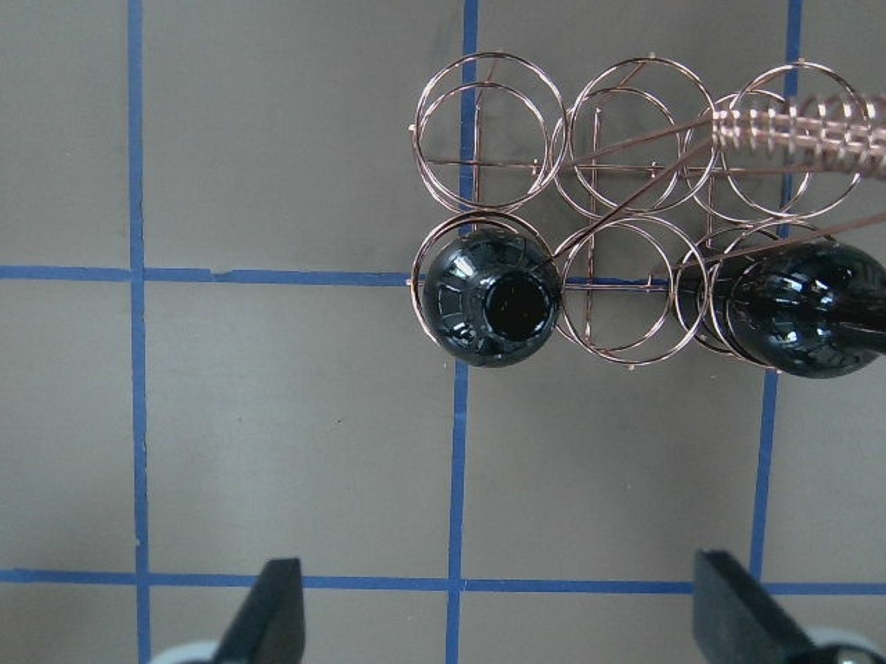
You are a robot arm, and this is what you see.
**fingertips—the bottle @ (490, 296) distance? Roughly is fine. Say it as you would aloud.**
ten centimetres

